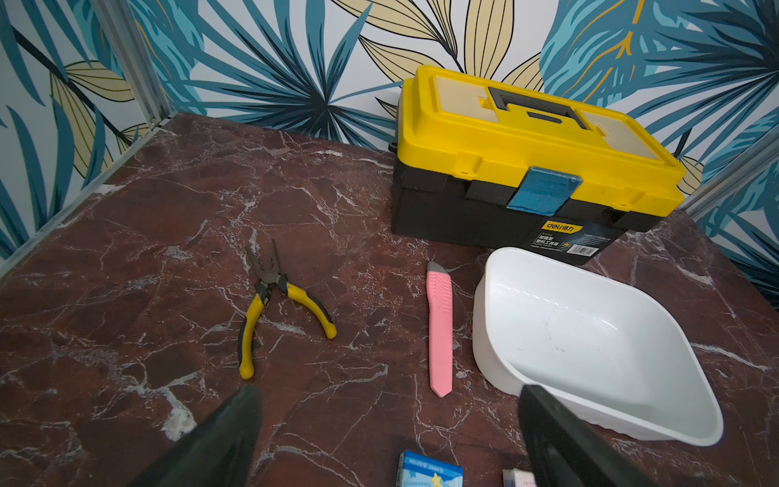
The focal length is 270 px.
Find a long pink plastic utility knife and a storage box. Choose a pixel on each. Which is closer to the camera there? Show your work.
Long pink plastic utility knife: pixel (439, 281), depth ≈ 36.5 cm
Storage box: pixel (542, 173), depth ≈ 30.8 cm
Depths: 30.8 < 36.5
Closer to the camera: storage box
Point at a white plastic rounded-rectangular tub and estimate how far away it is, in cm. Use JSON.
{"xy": [569, 330], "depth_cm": 36.7}
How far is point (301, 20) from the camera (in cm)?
43.2
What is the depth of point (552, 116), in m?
0.35
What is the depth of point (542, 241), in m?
0.41
